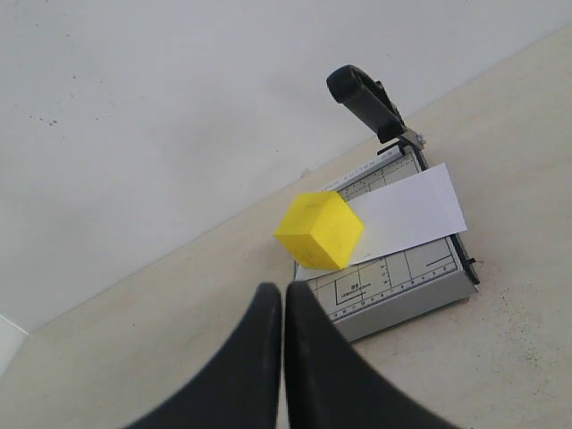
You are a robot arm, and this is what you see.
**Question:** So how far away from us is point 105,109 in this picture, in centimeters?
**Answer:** Around 69.6 centimeters

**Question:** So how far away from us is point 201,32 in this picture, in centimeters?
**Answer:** Around 61.9 centimeters

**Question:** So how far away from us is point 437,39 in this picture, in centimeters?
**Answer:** Around 61.0 centimeters

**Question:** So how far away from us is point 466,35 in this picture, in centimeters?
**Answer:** Around 60.5 centimeters

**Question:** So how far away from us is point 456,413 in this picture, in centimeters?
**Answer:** Around 33.1 centimeters

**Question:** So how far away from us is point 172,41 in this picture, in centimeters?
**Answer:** Around 62.8 centimeters

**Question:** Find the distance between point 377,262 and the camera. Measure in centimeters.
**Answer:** Around 43.7 centimeters

